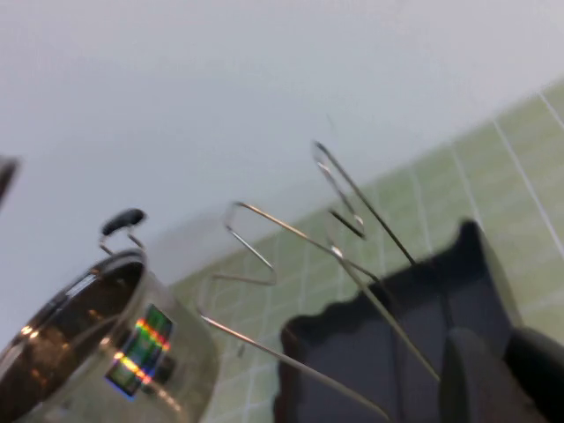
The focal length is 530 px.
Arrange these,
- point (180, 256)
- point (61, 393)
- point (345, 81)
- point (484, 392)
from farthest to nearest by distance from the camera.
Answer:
point (180, 256) > point (345, 81) > point (61, 393) > point (484, 392)

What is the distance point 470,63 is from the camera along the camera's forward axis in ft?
1.74

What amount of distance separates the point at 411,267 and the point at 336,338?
93 mm

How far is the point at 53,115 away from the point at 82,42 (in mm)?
106

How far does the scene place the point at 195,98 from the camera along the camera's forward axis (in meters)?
0.59

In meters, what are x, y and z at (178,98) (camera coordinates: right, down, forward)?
(-0.112, -0.138, 0.593)

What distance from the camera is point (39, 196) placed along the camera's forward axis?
0.71m

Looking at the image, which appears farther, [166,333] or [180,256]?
[180,256]

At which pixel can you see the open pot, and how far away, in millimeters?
(98, 352), 461 millimeters

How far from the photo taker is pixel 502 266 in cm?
42.4

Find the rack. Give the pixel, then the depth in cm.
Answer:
[352,361], 44.3 cm

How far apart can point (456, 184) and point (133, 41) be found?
0.36m

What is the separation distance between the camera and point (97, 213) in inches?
28.25

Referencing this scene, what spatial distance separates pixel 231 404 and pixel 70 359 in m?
0.24

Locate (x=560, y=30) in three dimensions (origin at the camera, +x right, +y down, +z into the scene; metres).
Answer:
(0.262, -0.181, 0.505)

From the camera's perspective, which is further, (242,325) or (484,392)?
(242,325)

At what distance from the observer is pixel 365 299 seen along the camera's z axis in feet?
1.60

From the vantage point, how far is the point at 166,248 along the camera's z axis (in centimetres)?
74.4

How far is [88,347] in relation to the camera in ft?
2.10
